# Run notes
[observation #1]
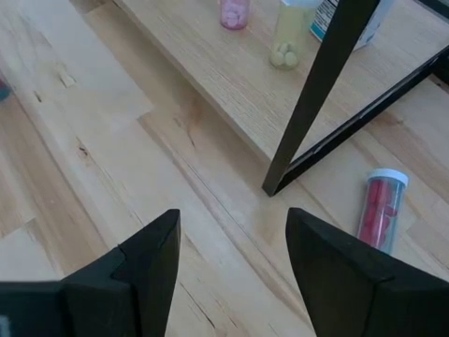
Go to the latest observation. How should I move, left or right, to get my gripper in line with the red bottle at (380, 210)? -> Right.
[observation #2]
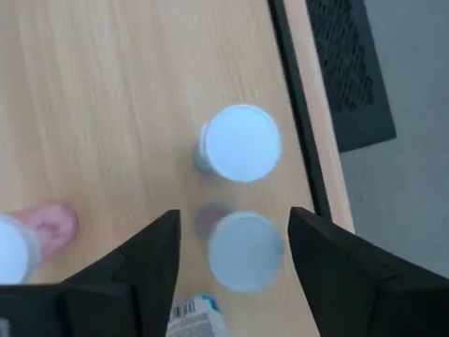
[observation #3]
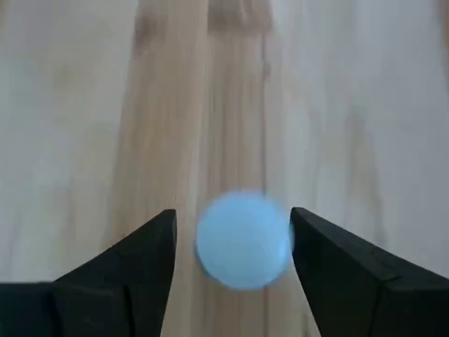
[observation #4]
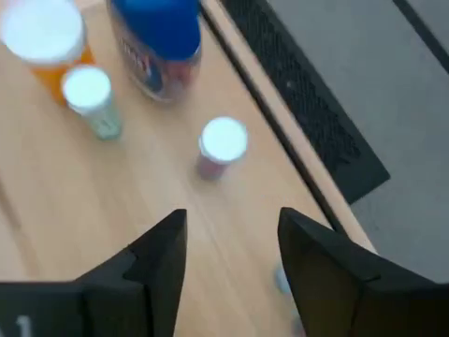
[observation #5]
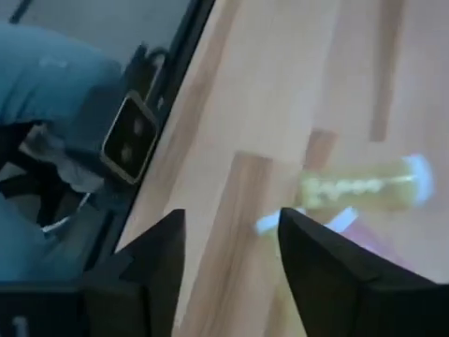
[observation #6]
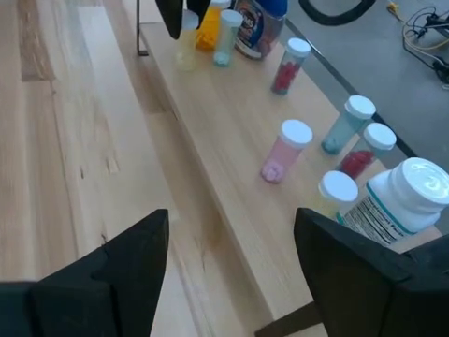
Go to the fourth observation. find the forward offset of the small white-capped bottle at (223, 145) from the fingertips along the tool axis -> 2.7 inches.
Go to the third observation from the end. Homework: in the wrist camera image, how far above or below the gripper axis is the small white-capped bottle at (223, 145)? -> Up by 0.3 inches.
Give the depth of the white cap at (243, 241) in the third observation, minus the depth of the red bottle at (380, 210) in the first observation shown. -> -5.4 inches.
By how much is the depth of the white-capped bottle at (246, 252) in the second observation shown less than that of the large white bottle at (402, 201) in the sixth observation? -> 4.4 inches.
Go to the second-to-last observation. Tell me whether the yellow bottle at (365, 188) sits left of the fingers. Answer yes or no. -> No.
